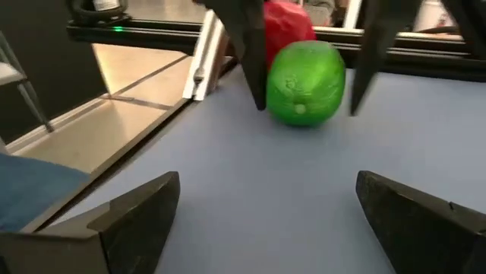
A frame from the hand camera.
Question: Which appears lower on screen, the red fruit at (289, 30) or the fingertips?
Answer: The fingertips.

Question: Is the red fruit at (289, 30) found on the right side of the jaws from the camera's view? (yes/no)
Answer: Yes.

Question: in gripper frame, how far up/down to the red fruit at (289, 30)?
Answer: Up 66 mm.

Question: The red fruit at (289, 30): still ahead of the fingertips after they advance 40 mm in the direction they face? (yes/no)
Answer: Yes.

